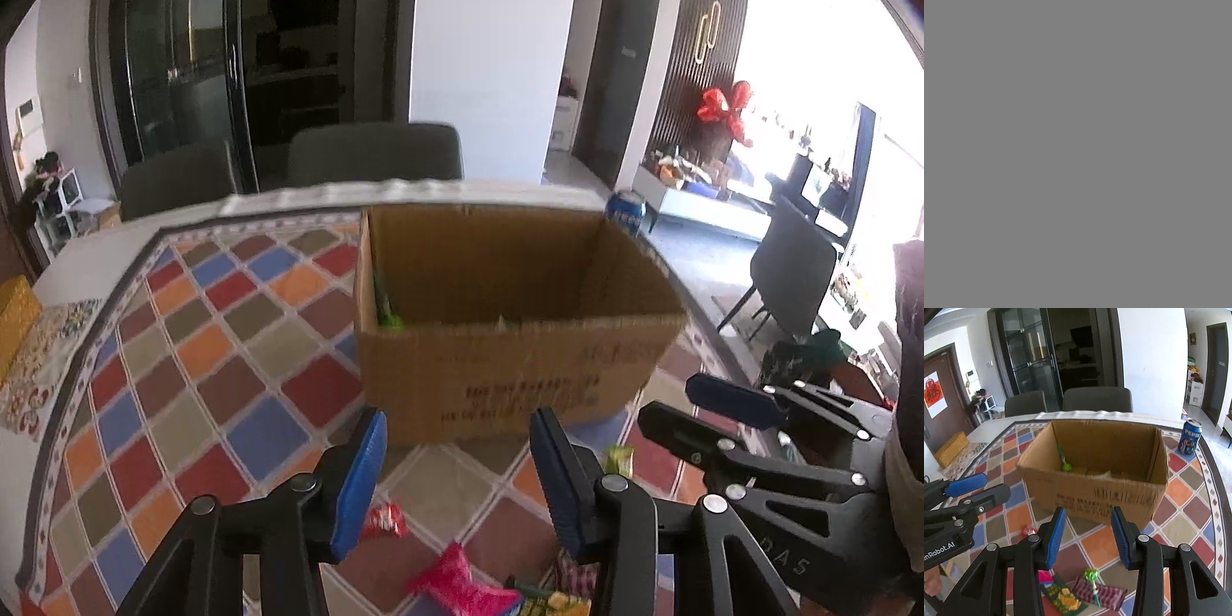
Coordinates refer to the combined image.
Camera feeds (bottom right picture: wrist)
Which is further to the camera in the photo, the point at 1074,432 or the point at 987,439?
the point at 987,439

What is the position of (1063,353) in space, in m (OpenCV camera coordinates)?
(-0.401, -2.666, 2.868)

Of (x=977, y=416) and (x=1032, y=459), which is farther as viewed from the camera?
(x=977, y=416)

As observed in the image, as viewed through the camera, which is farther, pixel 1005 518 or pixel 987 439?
pixel 987 439

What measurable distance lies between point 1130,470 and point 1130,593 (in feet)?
0.90

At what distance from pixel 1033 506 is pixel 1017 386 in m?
1.94

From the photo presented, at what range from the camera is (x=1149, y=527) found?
251 millimetres

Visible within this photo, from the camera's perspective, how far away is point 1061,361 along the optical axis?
3.02 metres

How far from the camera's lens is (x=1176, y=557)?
2.16 inches

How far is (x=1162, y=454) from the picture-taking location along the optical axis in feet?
0.66

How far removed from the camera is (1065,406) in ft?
2.51

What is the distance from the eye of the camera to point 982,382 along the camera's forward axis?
1668mm

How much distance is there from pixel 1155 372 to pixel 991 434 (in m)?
1.37

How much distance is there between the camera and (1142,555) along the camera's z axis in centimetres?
6.1

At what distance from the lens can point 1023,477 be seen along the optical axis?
0.796ft

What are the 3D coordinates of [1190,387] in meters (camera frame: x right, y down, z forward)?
(2.480, -1.760, 2.269)

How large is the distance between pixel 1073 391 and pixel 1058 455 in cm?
50.7
